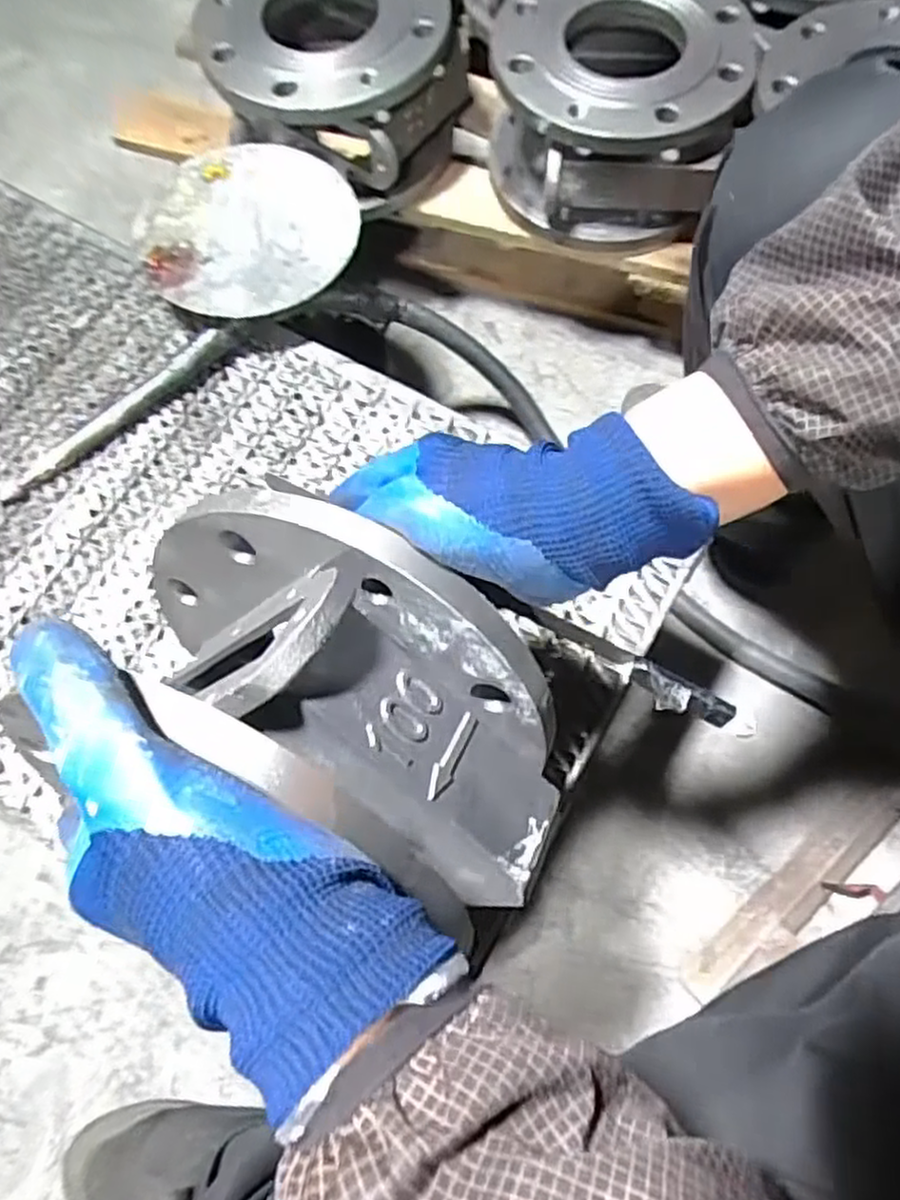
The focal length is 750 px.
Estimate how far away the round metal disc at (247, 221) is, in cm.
56.5
